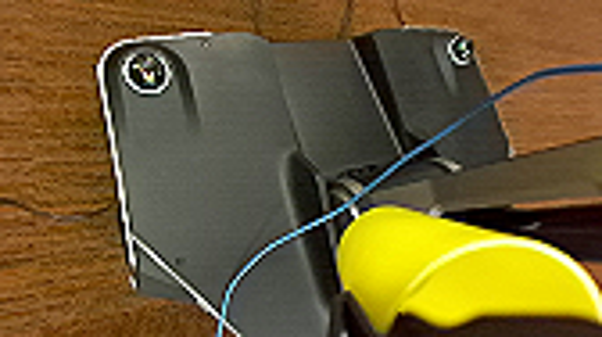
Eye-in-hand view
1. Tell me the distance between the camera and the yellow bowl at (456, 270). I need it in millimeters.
approx. 154 millimetres
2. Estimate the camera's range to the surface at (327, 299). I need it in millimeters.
approx. 396 millimetres
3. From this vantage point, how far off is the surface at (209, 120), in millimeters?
approx. 420 millimetres
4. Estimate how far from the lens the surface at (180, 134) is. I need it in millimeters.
approx. 404 millimetres
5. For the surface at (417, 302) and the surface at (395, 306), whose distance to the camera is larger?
the surface at (417, 302)
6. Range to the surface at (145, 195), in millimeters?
approx. 374 millimetres
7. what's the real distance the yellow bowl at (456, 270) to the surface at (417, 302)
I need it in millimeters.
approx. 25 millimetres
